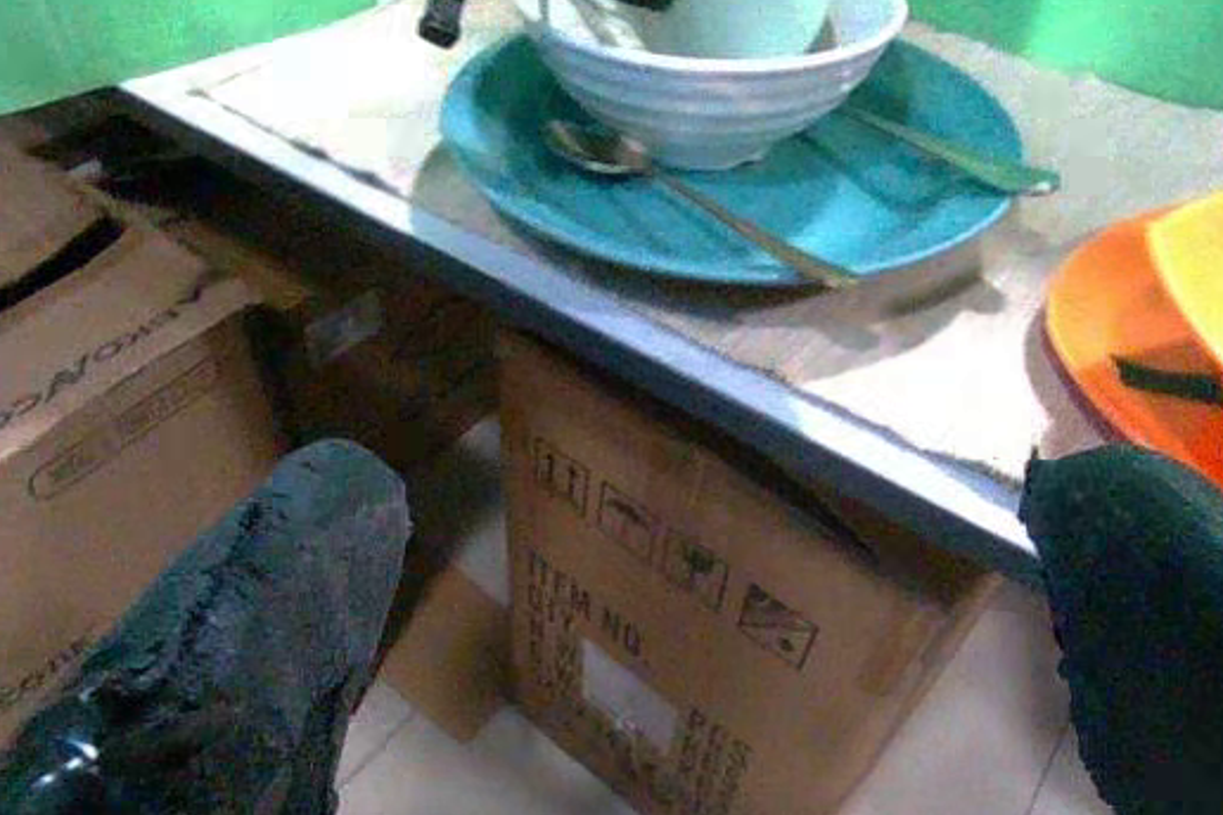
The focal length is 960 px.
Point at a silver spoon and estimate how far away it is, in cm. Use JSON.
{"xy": [607, 155], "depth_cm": 37.9}
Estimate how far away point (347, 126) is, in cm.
43.4
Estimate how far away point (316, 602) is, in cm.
8.0
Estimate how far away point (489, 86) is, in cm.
40.6
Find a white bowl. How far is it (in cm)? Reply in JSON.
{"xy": [702, 112], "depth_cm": 33.7}
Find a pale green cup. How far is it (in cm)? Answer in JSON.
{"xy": [754, 1], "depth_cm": 33.6}
